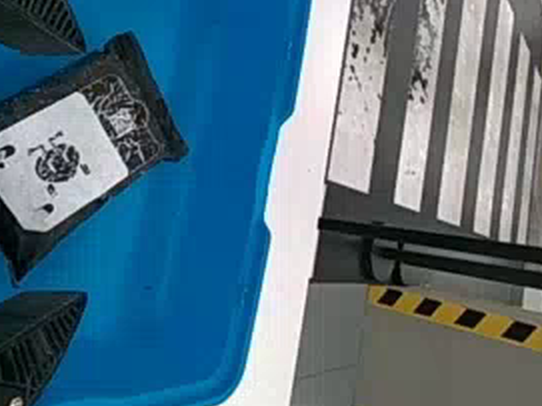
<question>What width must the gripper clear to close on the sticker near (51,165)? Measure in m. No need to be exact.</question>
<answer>0.07</answer>
